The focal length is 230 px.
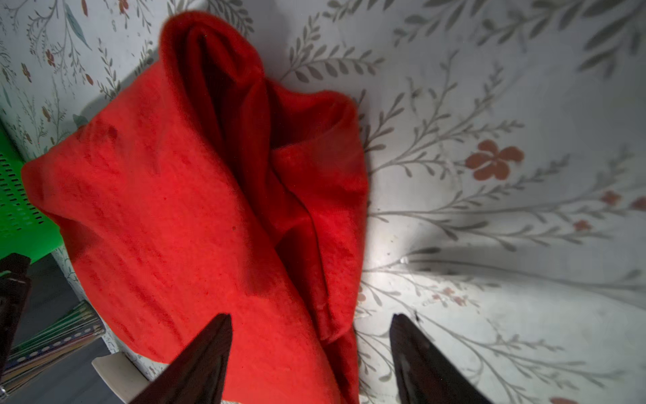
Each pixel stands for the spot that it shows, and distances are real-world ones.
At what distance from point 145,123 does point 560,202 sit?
0.599 ft

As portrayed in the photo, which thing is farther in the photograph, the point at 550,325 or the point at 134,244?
the point at 134,244

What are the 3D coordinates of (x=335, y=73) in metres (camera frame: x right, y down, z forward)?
(0.010, -0.048, 0.094)

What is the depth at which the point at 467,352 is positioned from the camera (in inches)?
4.24

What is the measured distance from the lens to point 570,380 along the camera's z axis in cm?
9.0

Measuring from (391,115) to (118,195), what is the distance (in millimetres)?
182

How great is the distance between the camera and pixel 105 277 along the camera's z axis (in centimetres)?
22.0

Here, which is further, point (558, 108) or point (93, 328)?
point (93, 328)

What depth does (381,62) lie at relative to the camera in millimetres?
85

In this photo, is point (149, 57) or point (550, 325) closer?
point (550, 325)

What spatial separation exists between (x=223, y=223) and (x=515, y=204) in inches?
4.64

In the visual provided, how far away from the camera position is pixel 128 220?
163mm

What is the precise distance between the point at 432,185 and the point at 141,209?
0.17 metres

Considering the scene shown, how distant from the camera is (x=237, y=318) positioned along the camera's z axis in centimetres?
13.1

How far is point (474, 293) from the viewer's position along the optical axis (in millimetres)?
97

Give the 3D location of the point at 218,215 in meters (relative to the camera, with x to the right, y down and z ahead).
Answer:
(-0.045, 0.008, 0.108)

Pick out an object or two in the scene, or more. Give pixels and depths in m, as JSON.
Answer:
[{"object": "red t-shirt", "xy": [175, 209], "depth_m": 0.125}]

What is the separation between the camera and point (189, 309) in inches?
6.35
